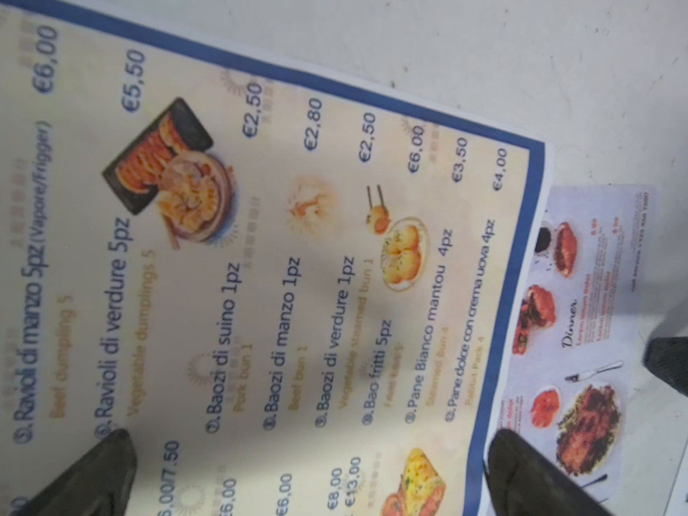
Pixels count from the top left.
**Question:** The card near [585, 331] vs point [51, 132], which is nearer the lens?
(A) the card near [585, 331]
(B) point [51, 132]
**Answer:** B

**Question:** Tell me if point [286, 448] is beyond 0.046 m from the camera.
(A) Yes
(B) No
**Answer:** A

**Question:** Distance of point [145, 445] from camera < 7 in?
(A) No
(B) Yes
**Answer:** B

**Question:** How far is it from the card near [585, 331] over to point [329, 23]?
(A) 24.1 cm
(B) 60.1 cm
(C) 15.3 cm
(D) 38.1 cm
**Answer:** C

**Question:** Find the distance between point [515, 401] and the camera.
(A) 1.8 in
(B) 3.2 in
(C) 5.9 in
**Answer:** C

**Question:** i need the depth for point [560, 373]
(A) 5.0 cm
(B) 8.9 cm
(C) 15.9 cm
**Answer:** C

